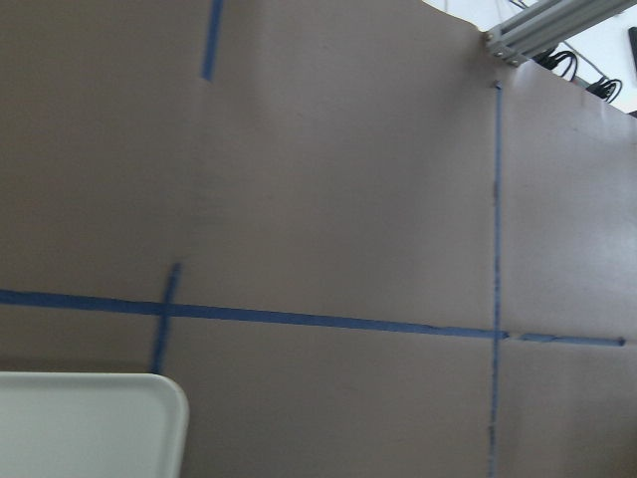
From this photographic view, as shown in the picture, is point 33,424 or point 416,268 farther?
point 416,268

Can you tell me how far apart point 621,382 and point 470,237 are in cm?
38.2

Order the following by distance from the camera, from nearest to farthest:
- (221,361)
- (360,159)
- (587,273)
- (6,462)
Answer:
(6,462) < (221,361) < (360,159) < (587,273)

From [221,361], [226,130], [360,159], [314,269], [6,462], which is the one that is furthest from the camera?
[360,159]

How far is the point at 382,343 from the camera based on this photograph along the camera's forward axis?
480 mm

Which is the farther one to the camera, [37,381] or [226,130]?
[226,130]

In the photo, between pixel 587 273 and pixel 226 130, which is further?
pixel 587 273

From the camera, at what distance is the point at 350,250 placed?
47.4 cm

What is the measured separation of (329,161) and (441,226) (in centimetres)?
16.4

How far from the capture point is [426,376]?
505 millimetres

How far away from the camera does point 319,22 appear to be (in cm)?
49.0

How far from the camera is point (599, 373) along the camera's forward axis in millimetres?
678

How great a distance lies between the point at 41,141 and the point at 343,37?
320mm

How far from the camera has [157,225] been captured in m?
0.377

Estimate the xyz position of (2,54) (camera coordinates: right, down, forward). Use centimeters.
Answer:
(-23.2, -13.7, 33.6)

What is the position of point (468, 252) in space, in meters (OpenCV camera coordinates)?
(0.182, 0.013, 0.563)

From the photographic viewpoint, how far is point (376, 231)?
0.494 meters

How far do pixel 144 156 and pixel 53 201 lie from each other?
7.7 centimetres

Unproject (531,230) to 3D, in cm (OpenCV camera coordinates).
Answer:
(29.2, -1.5, 63.5)

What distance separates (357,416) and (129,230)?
0.898 ft

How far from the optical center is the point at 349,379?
0.454m

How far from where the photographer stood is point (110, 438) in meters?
0.337

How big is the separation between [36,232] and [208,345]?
0.155 m
